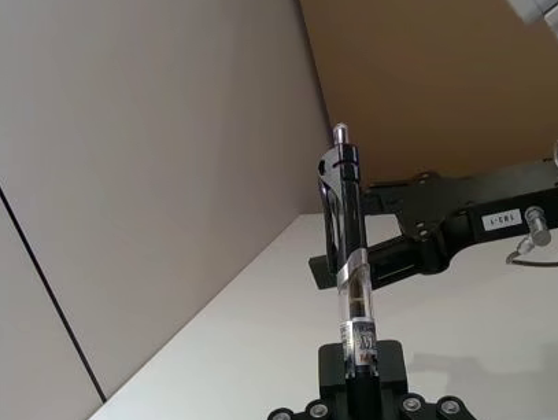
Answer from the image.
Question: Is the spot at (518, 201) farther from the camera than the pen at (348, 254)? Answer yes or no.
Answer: Yes.

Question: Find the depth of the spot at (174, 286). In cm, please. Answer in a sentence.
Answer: The z-distance from the camera to the spot at (174, 286) is 67.1cm.

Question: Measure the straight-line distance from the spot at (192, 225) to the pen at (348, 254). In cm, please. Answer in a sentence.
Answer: Measured in 3D, the distance from the spot at (192, 225) to the pen at (348, 254) is 53.6cm.

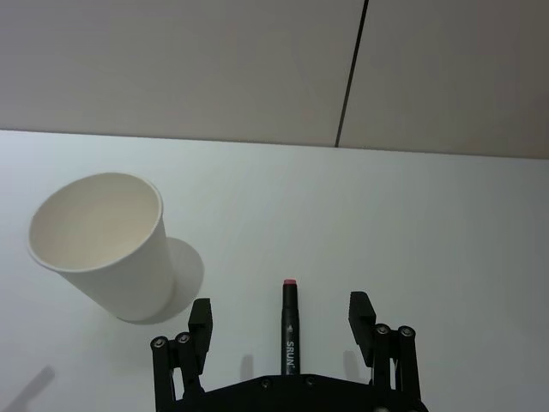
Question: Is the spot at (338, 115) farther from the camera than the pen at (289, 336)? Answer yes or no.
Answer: Yes.

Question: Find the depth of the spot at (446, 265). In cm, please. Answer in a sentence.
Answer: The z-distance from the camera to the spot at (446, 265) is 35.4cm.

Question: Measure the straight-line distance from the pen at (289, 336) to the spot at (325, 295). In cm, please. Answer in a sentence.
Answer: Measured in 3D, the distance from the pen at (289, 336) to the spot at (325, 295) is 6.2cm.

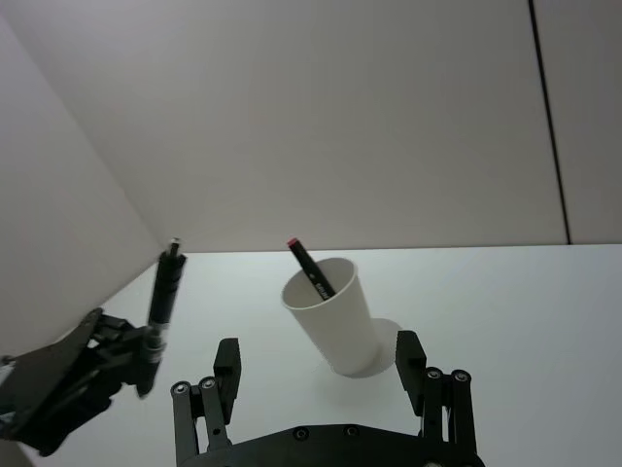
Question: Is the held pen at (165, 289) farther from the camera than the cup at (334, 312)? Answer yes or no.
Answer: No.

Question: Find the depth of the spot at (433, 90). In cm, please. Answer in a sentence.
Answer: The z-distance from the camera to the spot at (433, 90) is 44.2cm.

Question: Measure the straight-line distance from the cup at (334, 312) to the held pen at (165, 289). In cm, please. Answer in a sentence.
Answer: Measured in 3D, the distance from the cup at (334, 312) to the held pen at (165, 289) is 22.7cm.

